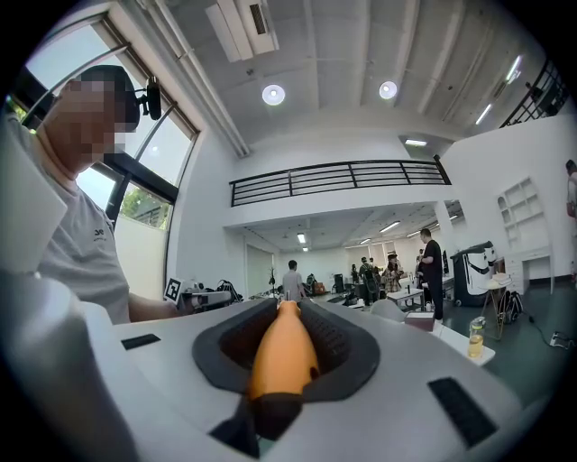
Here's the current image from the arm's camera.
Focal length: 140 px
**What is the distance between the camera and the point at (403, 188)?
A. 2.51m
B. 5.35m**
A

**Let me know whether the point at (343, 264) is farther from the camera than 11m.
A. Yes
B. No**
B

**distance from the point at (233, 231) to the point at (343, 264)?
A. 2.55m
B. 1.20m
C. 5.42m**
C

**From where the camera sits, does the point at (211, 189) lie nearer than the point at (233, 231)?
A. No
B. Yes**
B

